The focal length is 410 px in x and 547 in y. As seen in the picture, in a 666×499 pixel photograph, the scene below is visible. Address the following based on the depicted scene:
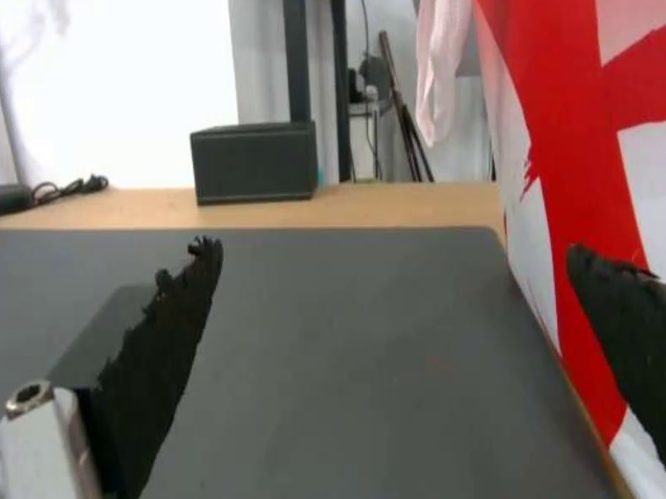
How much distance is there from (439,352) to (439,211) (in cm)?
34.1

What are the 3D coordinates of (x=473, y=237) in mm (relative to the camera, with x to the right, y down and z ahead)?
(183, -12, 524)

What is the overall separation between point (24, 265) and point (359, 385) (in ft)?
1.554

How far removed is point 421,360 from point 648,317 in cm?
23.0

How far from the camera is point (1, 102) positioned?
0.943 meters

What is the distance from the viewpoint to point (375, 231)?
573 mm

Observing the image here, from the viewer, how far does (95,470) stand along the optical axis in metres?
0.080

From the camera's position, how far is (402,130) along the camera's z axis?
2788 millimetres

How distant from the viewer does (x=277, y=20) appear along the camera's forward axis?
1035 millimetres

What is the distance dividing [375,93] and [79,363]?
2445 mm

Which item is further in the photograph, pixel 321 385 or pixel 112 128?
pixel 112 128

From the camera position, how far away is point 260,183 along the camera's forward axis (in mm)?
720

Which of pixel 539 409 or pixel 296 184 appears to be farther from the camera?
pixel 296 184

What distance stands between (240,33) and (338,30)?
1.915 ft

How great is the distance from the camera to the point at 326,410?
0.275 metres

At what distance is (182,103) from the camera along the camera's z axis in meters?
0.872

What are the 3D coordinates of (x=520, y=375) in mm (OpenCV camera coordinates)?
(132, 66, 280)

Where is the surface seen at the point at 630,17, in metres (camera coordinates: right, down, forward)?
(0.105, -0.061, 0.138)

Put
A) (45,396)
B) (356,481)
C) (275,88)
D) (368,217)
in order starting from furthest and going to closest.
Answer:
(275,88), (368,217), (356,481), (45,396)

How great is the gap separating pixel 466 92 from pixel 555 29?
2903 millimetres

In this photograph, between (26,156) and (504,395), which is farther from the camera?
(26,156)

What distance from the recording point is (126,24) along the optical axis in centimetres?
86.0

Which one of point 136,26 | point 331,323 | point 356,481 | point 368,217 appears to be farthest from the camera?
point 136,26
